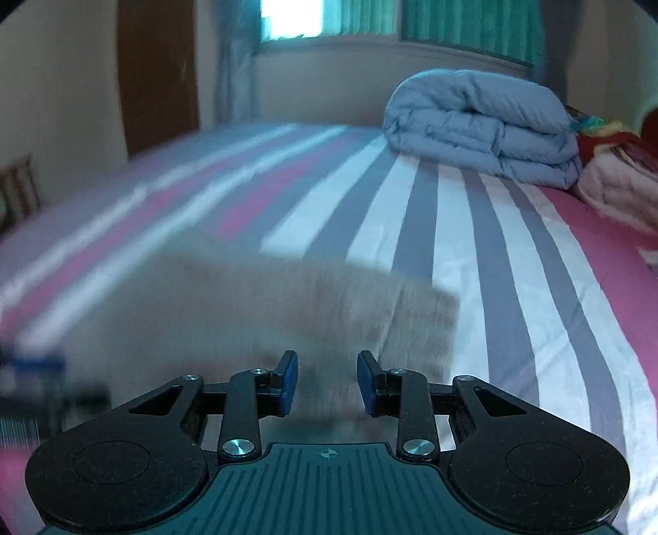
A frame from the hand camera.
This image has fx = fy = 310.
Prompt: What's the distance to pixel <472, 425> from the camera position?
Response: 6.4 centimetres

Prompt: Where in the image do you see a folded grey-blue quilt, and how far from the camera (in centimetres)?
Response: <481, 128>, 62.2 centimetres

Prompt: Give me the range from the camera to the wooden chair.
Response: Wooden chair not found

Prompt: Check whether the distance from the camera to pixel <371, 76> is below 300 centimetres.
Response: Yes

